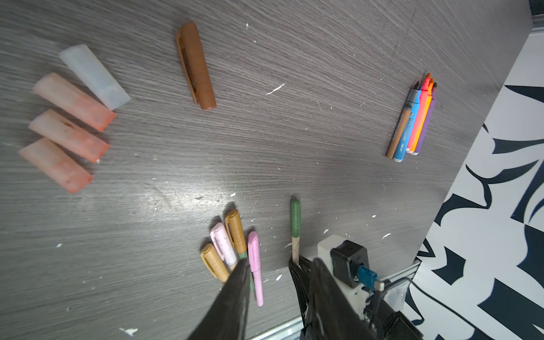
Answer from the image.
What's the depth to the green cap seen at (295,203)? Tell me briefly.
10.2 inches from the camera.
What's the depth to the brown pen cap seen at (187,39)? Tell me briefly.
5.4 inches from the camera.
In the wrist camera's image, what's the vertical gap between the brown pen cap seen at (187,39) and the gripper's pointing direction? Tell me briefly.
That's 4.0 inches up, gripper frame.
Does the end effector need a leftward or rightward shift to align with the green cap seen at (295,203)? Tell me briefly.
Easy: right.
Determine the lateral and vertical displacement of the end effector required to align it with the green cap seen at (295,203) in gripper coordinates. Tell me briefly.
Move 1.0 inches right and 2.9 inches down.
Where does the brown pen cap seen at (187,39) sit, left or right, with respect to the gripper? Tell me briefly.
My answer: left.
